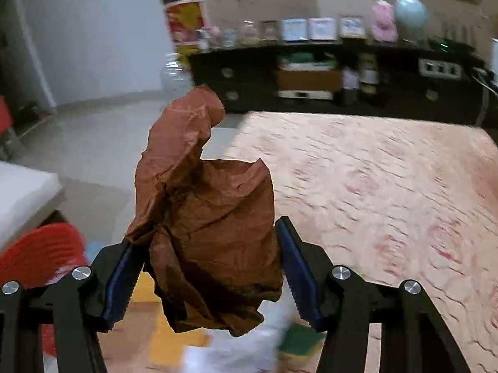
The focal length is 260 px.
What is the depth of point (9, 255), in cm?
31.1
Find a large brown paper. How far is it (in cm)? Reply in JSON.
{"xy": [203, 220], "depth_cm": 9.9}
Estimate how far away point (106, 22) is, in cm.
208.4
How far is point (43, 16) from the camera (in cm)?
237.2
